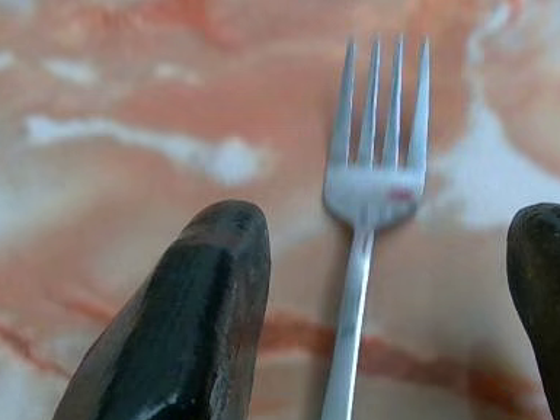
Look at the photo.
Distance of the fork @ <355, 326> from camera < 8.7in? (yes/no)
yes
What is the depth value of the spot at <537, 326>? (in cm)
around 9.3cm
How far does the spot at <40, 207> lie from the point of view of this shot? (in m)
around 0.148m
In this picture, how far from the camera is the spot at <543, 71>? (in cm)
around 15.8cm
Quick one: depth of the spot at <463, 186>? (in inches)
around 5.3in
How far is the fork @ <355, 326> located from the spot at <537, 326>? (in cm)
around 3.3cm
